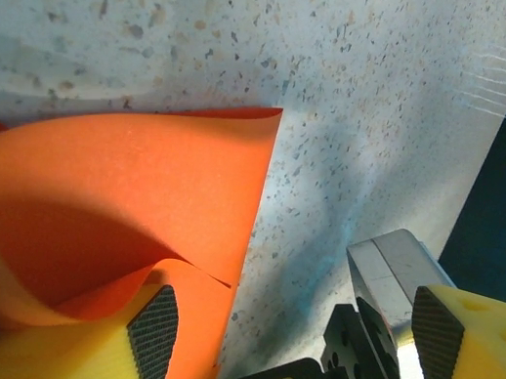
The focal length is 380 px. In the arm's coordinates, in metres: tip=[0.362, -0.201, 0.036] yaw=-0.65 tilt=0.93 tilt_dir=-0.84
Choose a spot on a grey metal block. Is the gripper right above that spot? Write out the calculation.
Grey metal block: at (395, 271)
Going straight down, the gripper lands at: (217, 249)
Offset right in the image: about 0.036 m
Offset up in the image: about -0.015 m
Image right, in the arm's axes = (cos(yaw), sin(yaw)) = (cos(-0.65), sin(-0.65)) = (0.796, -0.605)
Image up, in the arm's axes = (-sin(yaw), cos(yaw)) = (0.605, 0.796)
Move = offset right * image right + offset up * image up = 0.036 * (0.796, -0.605) + (-0.015) * (0.605, 0.796) = (0.020, -0.034) m
Goal = tip + move = (0.362, -0.201) + (0.020, -0.034) = (0.382, -0.235) m
Length of the move = sqrt(0.020^2 + (-0.034)^2) = 0.039 m
Lined up (within 0.02 m)? 0.039 >= 0.02, so no
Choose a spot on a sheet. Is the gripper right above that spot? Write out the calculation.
Sheet: at (122, 190)
Going straight down, the gripper lands at: (217, 249)
Offset right in the image: about -0.019 m
Offset up in the image: about 0.033 m
Image right, in the arm's axes = (cos(yaw), sin(yaw)) = (cos(-0.65), sin(-0.65)) = (0.796, -0.605)
Image up, in the arm's axes = (-sin(yaw), cos(yaw)) = (0.605, 0.796)
Move = offset right * image right + offset up * image up = -0.019 * (0.796, -0.605) + 0.033 * (0.605, 0.796) = (0.005, 0.038) m
Goal = tip + move = (0.362, -0.201) + (0.005, 0.038) = (0.367, -0.163) m
Length of the move = sqrt(0.005^2 + 0.038^2) = 0.038 m
Lined up (within 0.02 m)? 0.038 >= 0.02, so no
